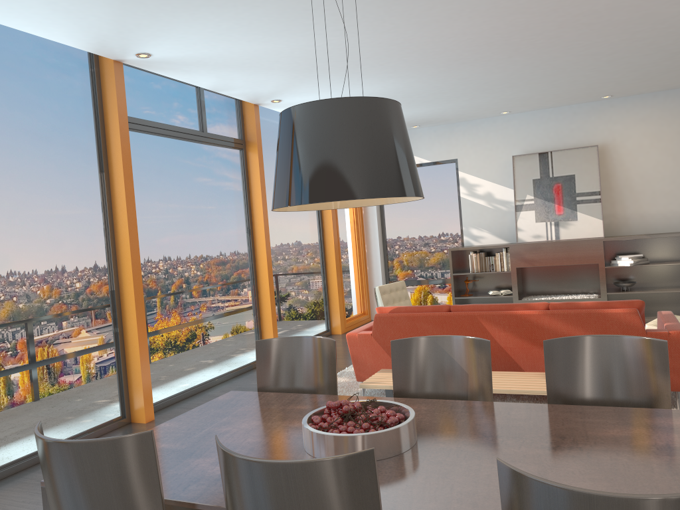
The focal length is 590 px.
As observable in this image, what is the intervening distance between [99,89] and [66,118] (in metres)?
0.46

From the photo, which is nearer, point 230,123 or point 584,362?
point 584,362

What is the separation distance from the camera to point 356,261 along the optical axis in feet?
32.4

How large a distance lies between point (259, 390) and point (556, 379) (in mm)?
1497

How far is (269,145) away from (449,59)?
9.15ft

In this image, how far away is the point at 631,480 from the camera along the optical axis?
5.62ft

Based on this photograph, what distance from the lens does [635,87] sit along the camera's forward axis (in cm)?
790

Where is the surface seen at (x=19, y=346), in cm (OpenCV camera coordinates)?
(-233, 71, 429)

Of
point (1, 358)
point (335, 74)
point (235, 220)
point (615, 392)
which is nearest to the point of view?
point (615, 392)

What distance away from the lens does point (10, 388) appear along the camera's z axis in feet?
13.8

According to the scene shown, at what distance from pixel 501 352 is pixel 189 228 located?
3.37m

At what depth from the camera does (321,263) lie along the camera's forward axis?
8.88 metres

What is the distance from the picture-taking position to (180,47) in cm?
487

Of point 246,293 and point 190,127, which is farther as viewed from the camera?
point 246,293

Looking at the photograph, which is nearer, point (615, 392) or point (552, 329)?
point (615, 392)

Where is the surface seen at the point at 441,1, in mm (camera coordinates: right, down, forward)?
(745, -1827, 4334)

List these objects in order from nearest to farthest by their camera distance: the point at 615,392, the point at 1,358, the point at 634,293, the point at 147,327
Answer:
the point at 615,392
the point at 1,358
the point at 147,327
the point at 634,293

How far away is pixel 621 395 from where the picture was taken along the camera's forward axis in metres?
2.50

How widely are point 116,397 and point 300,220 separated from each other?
12.9 ft

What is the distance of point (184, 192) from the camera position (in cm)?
609

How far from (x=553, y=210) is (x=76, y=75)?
658 centimetres

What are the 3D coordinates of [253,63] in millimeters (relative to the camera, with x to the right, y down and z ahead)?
(-803, -1728, 5458)

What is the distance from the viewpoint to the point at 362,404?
217 centimetres
